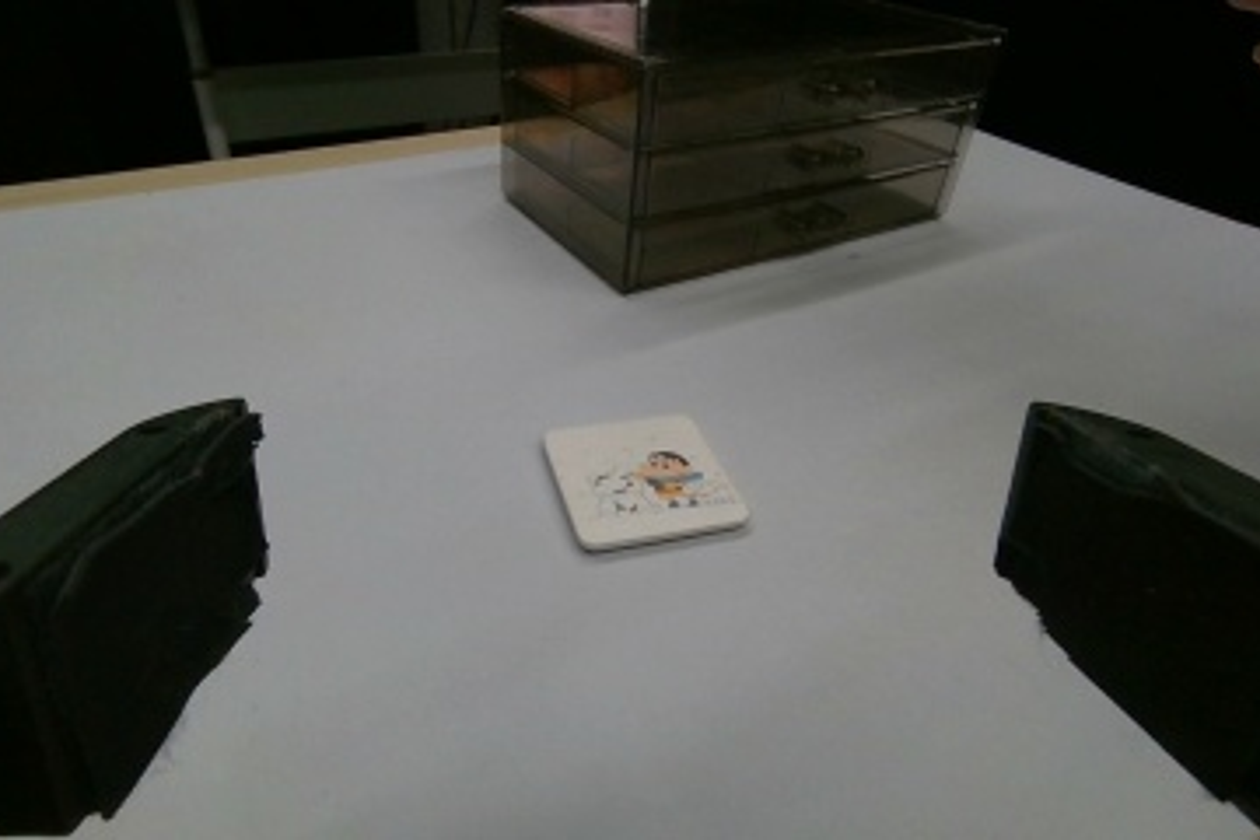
Measured across, the small white picture card comes to 0.06 metres.
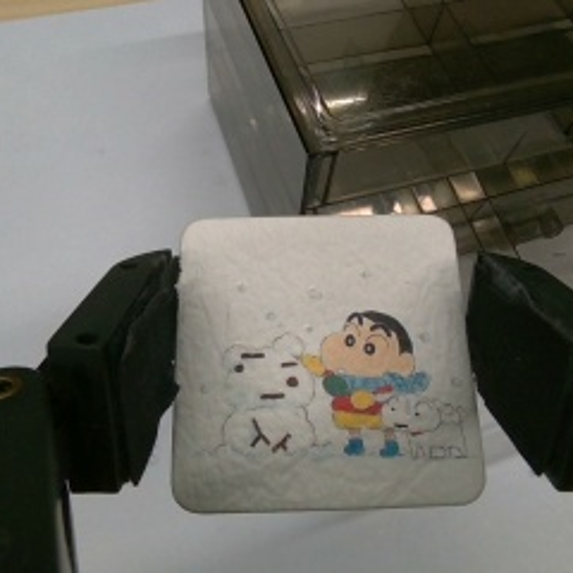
Measured across, the cartoon-printed white packet comes to 0.05 metres.
